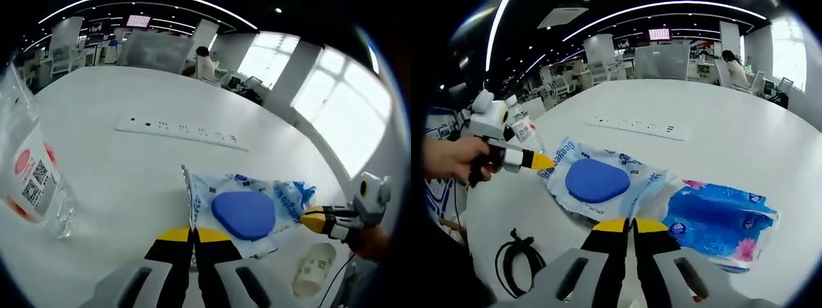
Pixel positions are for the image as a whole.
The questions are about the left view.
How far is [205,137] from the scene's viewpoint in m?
0.331

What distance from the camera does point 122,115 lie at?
26.0 cm

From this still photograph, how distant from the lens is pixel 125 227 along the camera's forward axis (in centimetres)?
14.1

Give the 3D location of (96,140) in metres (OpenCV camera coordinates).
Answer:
(-0.190, -0.039, 0.193)

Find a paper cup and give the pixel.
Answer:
(314,279)

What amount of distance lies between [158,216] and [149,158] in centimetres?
10.2

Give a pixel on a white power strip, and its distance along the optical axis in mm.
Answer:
(180, 128), 312 mm

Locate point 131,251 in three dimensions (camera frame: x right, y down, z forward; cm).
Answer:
(-8.5, 10.9, 12.4)

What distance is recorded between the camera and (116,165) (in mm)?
187

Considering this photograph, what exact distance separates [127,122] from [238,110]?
509 millimetres

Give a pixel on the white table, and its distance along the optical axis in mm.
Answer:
[128, 167], 196 mm

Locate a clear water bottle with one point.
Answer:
(29,182)

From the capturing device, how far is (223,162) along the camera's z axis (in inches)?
11.80

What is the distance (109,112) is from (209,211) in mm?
296

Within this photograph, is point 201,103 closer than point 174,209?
No

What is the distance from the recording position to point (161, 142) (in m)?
0.259

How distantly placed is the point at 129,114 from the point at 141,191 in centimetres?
19.7

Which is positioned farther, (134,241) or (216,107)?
(216,107)

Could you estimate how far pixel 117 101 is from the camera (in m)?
0.284

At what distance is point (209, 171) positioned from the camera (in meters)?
0.265
